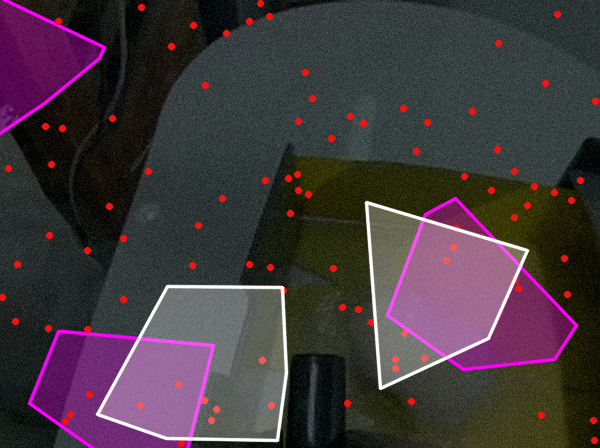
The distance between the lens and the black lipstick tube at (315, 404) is 117 mm.
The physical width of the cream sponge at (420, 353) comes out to 37 mm.
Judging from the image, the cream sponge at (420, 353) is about 57 mm long.
